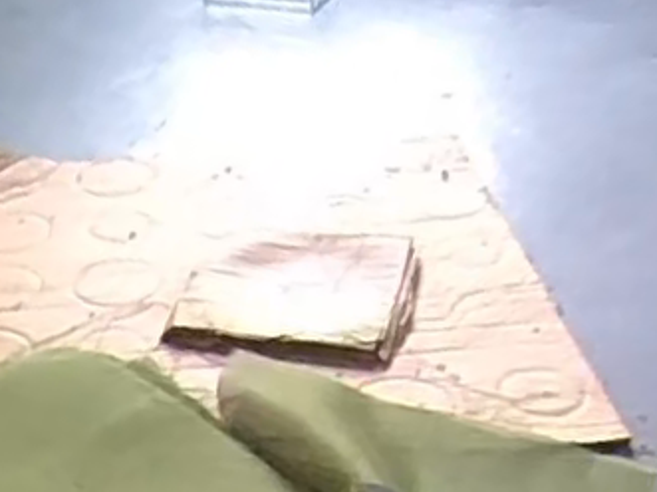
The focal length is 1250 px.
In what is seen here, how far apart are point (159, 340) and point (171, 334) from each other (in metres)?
0.032

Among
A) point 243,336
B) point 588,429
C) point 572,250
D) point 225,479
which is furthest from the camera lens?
point 572,250

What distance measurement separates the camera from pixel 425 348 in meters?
1.507

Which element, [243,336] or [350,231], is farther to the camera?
[350,231]

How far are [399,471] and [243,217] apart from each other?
0.619 metres

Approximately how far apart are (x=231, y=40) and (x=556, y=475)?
4.315ft

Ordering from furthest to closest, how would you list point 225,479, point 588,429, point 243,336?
point 243,336 → point 588,429 → point 225,479

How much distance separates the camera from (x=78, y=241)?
5.686 feet

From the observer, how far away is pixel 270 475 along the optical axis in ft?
4.079

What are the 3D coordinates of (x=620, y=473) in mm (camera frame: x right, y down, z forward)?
(300, 237, 1333)

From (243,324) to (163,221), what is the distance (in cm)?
34.6

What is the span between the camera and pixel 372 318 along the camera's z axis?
1540 mm

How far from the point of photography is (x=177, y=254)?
170.8 cm

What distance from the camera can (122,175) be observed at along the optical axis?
1897 mm

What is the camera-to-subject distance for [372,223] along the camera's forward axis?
1751 mm

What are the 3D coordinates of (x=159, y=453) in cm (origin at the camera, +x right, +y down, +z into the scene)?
(-17.5, 21.6, 128.1)

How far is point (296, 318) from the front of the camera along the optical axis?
152.1cm

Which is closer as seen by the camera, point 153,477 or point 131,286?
point 153,477

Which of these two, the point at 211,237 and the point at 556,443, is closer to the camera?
the point at 556,443

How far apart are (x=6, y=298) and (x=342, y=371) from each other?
47.6cm

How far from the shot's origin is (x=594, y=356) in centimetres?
146.5

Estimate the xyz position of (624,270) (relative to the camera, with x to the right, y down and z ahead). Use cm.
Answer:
(36.6, 3.3, 162.4)

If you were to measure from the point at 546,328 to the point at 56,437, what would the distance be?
61.2cm
